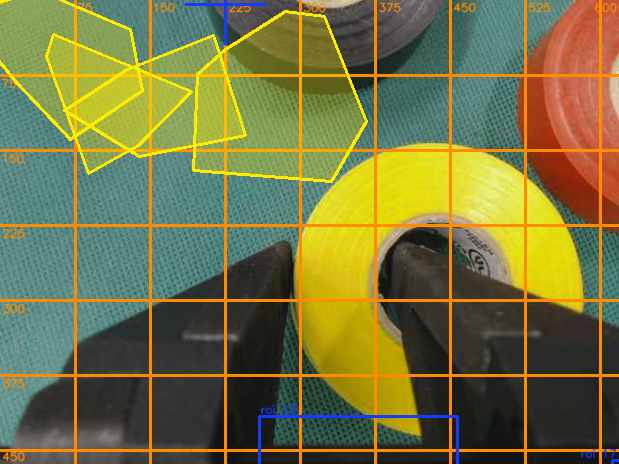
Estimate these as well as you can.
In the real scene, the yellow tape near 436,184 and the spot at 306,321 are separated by 5.0 cm, point to point.
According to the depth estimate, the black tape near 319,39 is 16.7 cm from the camera.
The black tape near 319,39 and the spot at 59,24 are 7.6 cm apart.
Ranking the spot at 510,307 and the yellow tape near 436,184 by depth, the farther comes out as the yellow tape near 436,184.
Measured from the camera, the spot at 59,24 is 18.1 cm away.
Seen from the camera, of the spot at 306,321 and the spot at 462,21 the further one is the spot at 462,21.
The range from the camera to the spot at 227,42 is 17.8 cm.
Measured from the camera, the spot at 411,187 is 16.7 cm away.
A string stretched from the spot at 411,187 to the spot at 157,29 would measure 8.7 cm.
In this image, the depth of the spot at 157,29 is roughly 18.3 cm.
